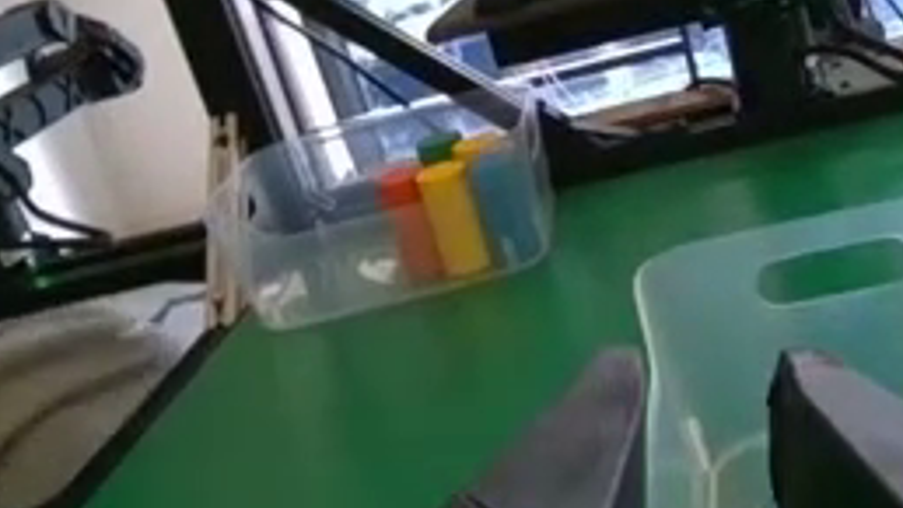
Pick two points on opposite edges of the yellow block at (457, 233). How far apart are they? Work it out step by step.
Real size ~ 6.5 cm
Opposite edges: (438, 167), (470, 274)
Size in the image = sqrt((470 - 438)**2 + (274 - 167)**2) = 112 px
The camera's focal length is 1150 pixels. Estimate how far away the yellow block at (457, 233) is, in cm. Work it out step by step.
Distance from the camera = focal length * real size / size in the image = 1150 * 6.5 / 112 = 66.7 cm
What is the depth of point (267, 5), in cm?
77.8
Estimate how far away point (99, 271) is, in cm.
83.8
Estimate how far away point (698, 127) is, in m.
0.76
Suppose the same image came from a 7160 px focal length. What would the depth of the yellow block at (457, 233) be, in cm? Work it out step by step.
Distance from the camera = focal length * real size / size in the image = 7160 * 6.5 / 112 = 415.5 cm
